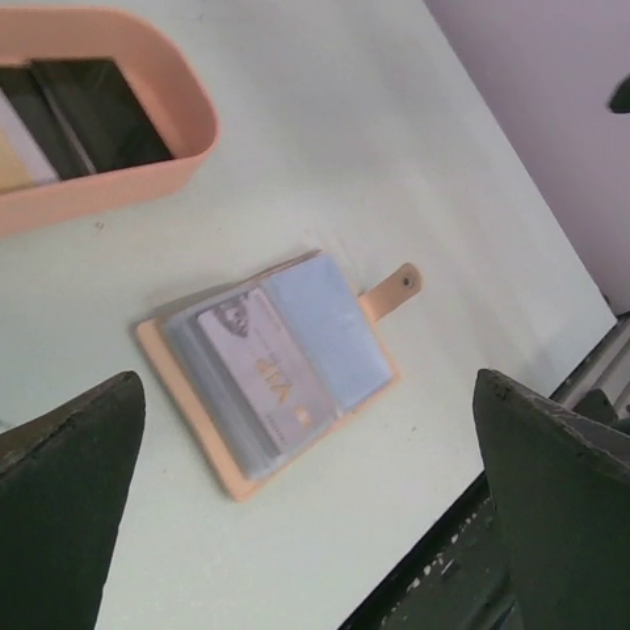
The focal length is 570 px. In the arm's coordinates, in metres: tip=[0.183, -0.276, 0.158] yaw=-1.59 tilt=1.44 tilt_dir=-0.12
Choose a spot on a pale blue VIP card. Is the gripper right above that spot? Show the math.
Pale blue VIP card: at (313, 298)
Where the gripper would land: (116, 492)
Gap right in the picture ~ 0.100 m
Gap up in the picture ~ 0.131 m
Picture right, in the arm's axes = (cos(yaw), sin(yaw)) = (cos(-1.59), sin(-1.59)) = (-0.019, -1.000)
Picture up, in the arm's axes = (-sin(yaw), cos(yaw)) = (1.000, -0.019)
Move = gap right * picture right + gap up * picture up = 0.100 * (-0.019, -1.000) + 0.131 * (1.000, -0.019) = (0.129, -0.102) m
Target = tip + move = (0.183, -0.276) + (0.129, -0.102) = (0.312, -0.378) m
Distance to move = sqrt(0.129**2 + (-0.102)**2) = 0.164 m
Lined up (within 0.02 m)? 0.164 >= 0.02, so no
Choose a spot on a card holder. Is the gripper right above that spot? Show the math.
Card holder: at (402, 285)
Where the gripper would land: (116, 492)
Gap right in the picture ~ 0.161 m
Gap up in the picture ~ 0.153 m
Picture right, in the arm's axes = (cos(yaw), sin(yaw)) = (cos(-1.59), sin(-1.59)) = (-0.019, -1.000)
Picture up, in the arm's axes = (-sin(yaw), cos(yaw)) = (1.000, -0.019)
Move = gap right * picture right + gap up * picture up = 0.161 * (-0.019, -1.000) + 0.153 * (1.000, -0.019) = (0.150, -0.164) m
Target = tip + move = (0.183, -0.276) + (0.150, -0.164) = (0.333, -0.440) m
Distance to move = sqrt(0.150**2 + (-0.164)**2) = 0.222 m
Lined up (within 0.02 m)? 0.222 >= 0.02, so no
